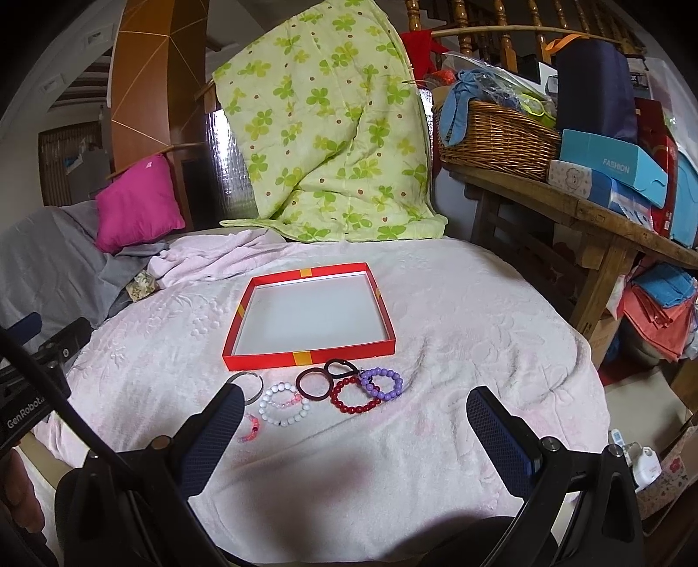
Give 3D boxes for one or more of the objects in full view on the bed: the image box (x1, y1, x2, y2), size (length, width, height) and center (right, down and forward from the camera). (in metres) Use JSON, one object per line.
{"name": "red box lid", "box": [222, 263, 396, 370], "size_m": [0.263, 0.079, 0.025], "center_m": [-0.065, 0.097, 0.408]}

